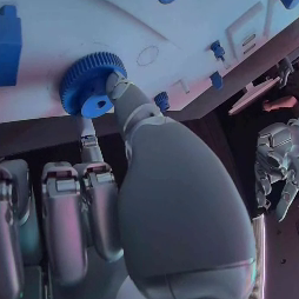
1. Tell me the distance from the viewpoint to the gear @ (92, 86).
Around 11.2 centimeters.
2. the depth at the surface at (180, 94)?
It's about 29.3 centimeters away.
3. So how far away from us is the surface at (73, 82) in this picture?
It's roughly 10.2 centimeters from the lens.
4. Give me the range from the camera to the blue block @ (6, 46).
Depth: 3.8 centimeters.
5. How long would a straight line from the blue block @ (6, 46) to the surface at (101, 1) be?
Roughly 5.4 centimeters in a straight line.
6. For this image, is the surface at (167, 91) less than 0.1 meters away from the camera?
Nope.
